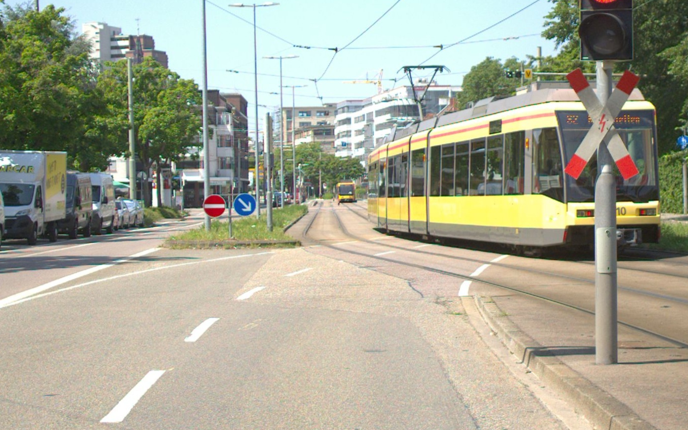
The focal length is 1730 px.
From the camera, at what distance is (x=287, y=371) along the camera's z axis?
14.1 meters

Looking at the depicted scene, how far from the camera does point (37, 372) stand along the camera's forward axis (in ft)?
47.0

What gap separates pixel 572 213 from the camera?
1274 inches

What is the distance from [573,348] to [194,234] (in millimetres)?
32279

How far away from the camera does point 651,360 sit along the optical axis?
13362 millimetres

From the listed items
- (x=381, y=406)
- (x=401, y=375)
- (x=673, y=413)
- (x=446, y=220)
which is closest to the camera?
(x=673, y=413)

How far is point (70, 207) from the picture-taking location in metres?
60.4

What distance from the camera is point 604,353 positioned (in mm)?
13889

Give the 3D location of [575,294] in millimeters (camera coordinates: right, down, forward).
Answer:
(2967, 1016, 22175)

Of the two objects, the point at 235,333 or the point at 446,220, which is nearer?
the point at 235,333

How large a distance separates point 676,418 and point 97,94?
65.1 m

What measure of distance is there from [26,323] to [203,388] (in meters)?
7.25

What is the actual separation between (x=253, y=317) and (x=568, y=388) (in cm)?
786

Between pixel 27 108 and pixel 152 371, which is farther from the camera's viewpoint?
pixel 27 108

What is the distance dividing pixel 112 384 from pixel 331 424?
2967mm

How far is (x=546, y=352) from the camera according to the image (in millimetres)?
14041

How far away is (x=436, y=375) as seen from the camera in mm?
13639

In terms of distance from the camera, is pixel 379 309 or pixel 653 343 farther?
pixel 379 309

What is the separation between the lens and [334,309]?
2076 centimetres

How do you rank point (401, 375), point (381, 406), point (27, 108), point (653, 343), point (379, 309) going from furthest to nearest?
point (27, 108) → point (379, 309) → point (653, 343) → point (401, 375) → point (381, 406)

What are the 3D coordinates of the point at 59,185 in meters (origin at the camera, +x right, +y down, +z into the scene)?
(-9.65, -0.99, 58.86)

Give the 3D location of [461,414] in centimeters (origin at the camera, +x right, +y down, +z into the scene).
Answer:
(77, 130, 1134)

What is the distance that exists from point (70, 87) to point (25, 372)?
49.8 metres
